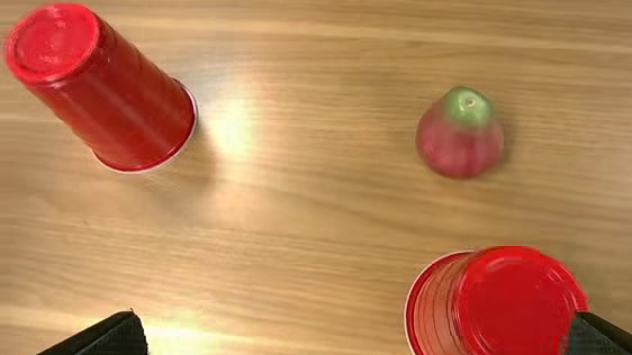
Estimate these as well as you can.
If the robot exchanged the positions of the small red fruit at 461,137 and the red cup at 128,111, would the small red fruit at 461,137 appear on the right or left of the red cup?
Left

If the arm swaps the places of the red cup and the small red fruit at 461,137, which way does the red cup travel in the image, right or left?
Right

